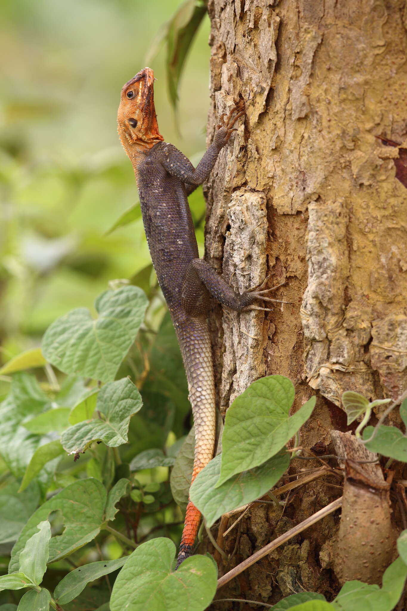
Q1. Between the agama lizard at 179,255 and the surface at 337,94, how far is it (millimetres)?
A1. approximately 116 millimeters

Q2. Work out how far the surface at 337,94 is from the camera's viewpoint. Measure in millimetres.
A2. approximately 260 millimeters

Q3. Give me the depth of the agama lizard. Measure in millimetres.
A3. approximately 340 millimeters

